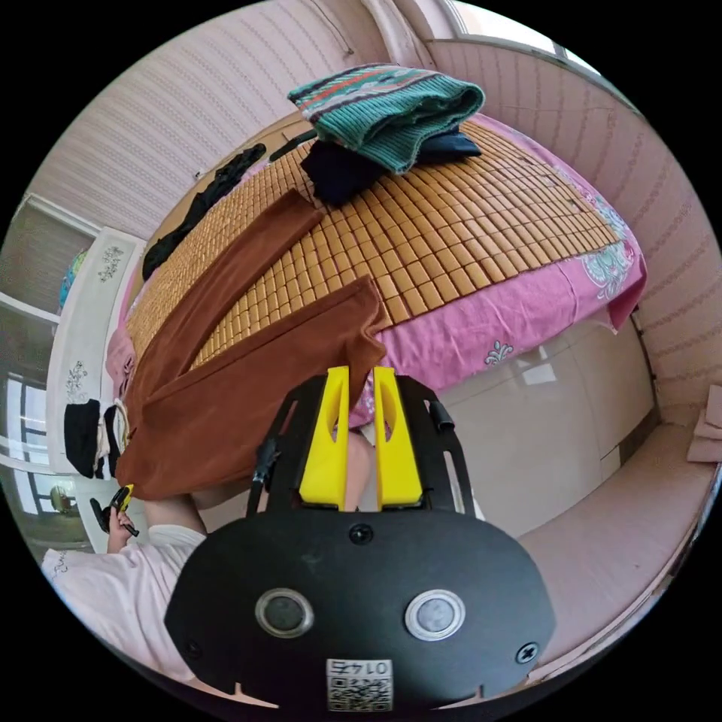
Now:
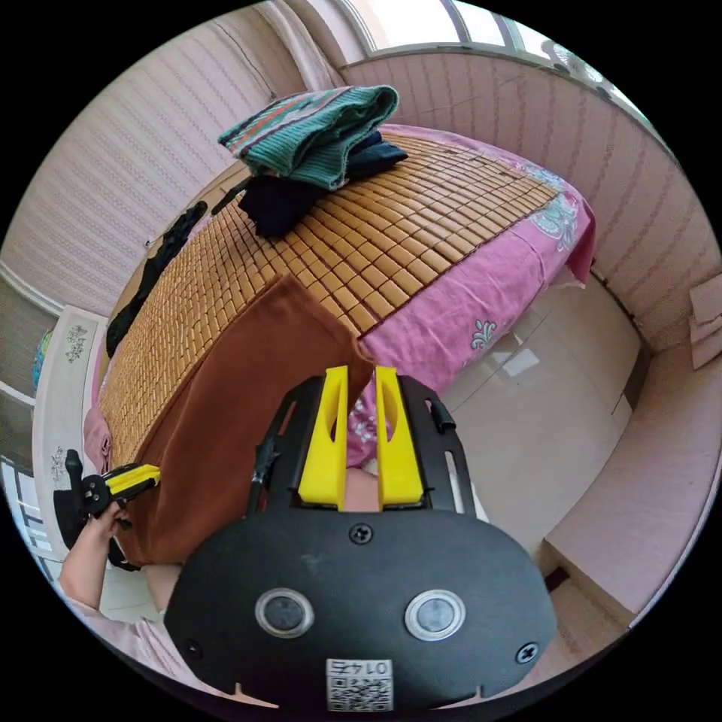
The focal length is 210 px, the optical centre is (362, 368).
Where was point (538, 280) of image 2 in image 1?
[567, 320]
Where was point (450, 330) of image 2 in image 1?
[470, 343]
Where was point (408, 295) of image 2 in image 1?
[443, 301]
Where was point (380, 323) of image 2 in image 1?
[411, 319]
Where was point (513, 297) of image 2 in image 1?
[537, 329]
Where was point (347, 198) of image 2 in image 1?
[411, 183]
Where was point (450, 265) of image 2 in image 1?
[490, 284]
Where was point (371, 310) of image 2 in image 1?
[407, 305]
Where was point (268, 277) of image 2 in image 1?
[318, 244]
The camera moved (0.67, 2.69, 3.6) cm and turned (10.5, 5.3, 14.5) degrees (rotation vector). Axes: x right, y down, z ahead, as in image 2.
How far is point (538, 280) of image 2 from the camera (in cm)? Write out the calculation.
In image 1: (567, 320)
Lens distortion: too large to triangulate
Depth by eye ≈ 22.6 cm
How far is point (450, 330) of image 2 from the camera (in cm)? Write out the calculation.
In image 1: (470, 343)
Lens distortion: too large to triangulate
Depth by eye ≈ 22.1 cm
